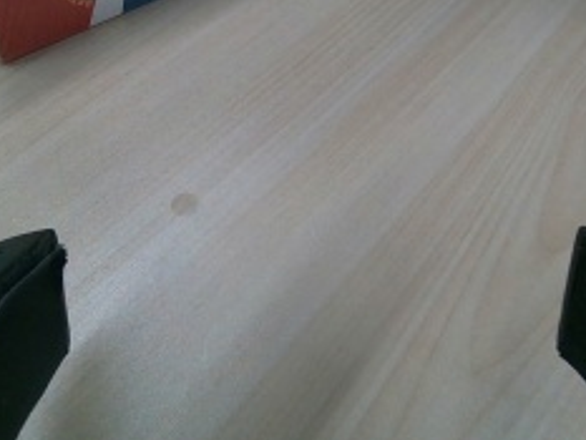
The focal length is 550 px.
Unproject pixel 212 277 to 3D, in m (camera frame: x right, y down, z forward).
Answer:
(-0.020, 0.014, 0.131)

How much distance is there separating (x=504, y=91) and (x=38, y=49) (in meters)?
0.141

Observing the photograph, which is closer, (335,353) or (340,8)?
(335,353)

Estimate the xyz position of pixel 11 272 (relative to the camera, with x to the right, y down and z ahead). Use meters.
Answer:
(-0.039, 0.007, 0.073)

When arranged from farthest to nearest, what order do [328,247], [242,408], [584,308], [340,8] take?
[340,8], [328,247], [242,408], [584,308]

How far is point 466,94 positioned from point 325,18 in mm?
50

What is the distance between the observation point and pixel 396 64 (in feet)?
0.567

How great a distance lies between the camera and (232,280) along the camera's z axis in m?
0.131

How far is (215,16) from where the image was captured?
0.165 meters

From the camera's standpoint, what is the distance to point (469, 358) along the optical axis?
0.450 ft

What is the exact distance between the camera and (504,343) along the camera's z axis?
0.141 metres

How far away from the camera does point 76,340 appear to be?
117mm

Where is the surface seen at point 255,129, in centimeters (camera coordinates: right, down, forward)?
(-1.1, -2.5, 15.1)

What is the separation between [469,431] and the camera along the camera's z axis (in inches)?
5.10

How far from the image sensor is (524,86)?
0.595 feet

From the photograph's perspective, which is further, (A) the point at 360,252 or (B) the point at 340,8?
(B) the point at 340,8

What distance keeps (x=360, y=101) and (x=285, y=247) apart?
0.177 feet

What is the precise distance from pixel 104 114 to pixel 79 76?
0.046 feet

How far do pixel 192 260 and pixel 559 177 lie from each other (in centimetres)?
11.3

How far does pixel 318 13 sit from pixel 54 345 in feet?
0.436

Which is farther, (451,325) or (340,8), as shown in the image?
(340,8)

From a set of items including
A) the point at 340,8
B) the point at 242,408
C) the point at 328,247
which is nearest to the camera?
the point at 242,408

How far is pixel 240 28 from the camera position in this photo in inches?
6.49
